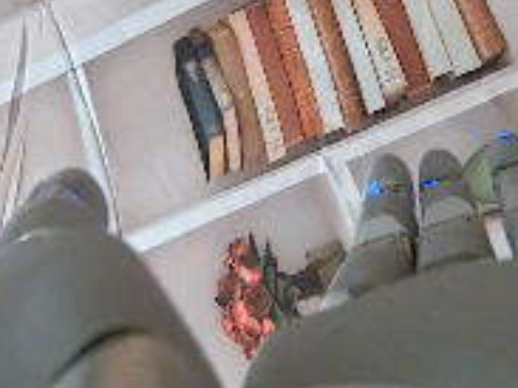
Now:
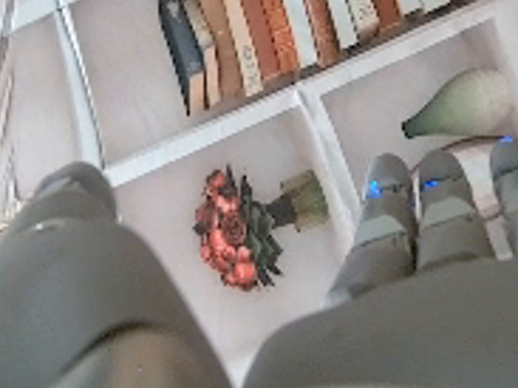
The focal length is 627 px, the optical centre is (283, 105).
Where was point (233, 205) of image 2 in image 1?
[256, 275]
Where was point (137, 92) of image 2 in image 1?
[155, 156]
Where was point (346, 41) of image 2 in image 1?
[373, 104]
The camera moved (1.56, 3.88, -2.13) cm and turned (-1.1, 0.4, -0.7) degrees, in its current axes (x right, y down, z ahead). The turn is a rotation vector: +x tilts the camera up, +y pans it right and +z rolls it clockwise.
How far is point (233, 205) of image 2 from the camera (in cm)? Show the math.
Match in image 1: (256, 275)
Lens distortion: small, but non-square pixels can throw off triangulation
Depth ≈ 52.6 cm
